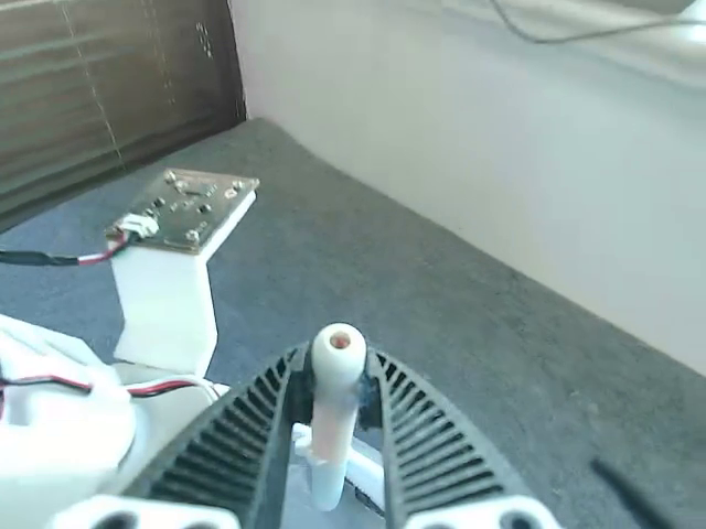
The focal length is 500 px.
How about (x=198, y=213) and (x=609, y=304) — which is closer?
(x=198, y=213)

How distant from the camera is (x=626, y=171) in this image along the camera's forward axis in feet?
1.36

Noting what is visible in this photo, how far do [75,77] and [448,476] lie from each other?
0.69m

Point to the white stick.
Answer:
[331,423]

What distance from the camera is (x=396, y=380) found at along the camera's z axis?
0.11 meters

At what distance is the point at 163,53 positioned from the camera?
2.170 ft

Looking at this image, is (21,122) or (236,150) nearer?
(21,122)

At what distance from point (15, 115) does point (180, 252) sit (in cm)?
59.4

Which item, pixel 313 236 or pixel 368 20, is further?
pixel 313 236

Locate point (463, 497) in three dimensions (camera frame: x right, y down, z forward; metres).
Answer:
(0.016, 0.037, 0.080)

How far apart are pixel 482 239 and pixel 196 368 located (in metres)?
0.45

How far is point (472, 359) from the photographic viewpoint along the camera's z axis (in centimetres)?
46.9

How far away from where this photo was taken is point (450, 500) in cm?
8.0

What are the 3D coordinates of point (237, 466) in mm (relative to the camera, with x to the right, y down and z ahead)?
(-22, 35, 87)

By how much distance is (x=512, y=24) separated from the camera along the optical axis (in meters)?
0.38

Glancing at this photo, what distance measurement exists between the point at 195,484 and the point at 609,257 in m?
0.47

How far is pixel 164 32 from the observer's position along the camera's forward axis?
2.125 feet

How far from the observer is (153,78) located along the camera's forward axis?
0.67m
